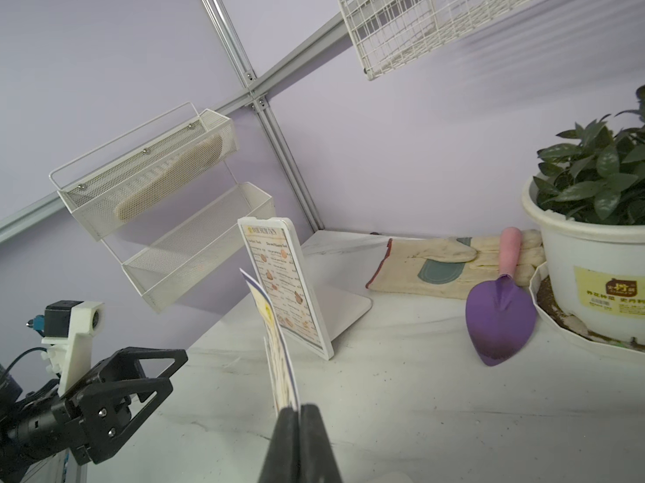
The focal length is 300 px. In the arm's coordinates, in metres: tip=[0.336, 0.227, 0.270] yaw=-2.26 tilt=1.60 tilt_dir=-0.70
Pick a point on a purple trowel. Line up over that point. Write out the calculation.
Purple trowel: pixel (501, 314)
Spot straight below the gripper: (298, 422)
Gap right in the picture ≈ 0.168 m
Gap up in the picture ≈ 0.230 m
Picture right, in the arm's axes = (cos(yaw), sin(yaw)) = (cos(-2.26), sin(-2.26)) = (-0.636, -0.772)
Picture up, in the arm's axes = (-sin(yaw), cos(yaw)) = (0.772, -0.636)
Move = gap right × picture right + gap up × picture up = 0.168 × (-0.636, -0.772) + 0.230 × (0.772, -0.636) = (0.071, -0.276) m
New position = tip + move = (0.336, 0.227) + (0.071, -0.276) = (0.407, -0.049) m
Length of the move = √(0.071² + (-0.276)²) = 0.285 m
Lined up before moving (within 0.02 m)? 0.285 ≥ 0.02, so no
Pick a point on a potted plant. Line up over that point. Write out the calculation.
Potted plant: pixel (624, 195)
Spot straight below the gripper: (298, 422)
Gap right in the picture ≈ 0.239 m
Gap up in the picture ≈ 0.159 m
Picture right, in the arm's axes = (cos(yaw), sin(yaw)) = (cos(-2.26), sin(-2.26)) = (-0.636, -0.772)
Picture up, in the arm's axes = (-sin(yaw), cos(yaw)) = (0.772, -0.636)
Move = gap right × picture right + gap up × picture up = 0.239 × (-0.636, -0.772) + 0.159 × (0.772, -0.636) = (-0.029, -0.286) m
New position = tip + move = (0.336, 0.227) + (-0.029, -0.286) = (0.307, -0.059) m
Length of the move = √((-0.029)² + (-0.286)²) = 0.287 m
Lined up before moving (within 0.02 m)? 0.287 ≥ 0.02, so no
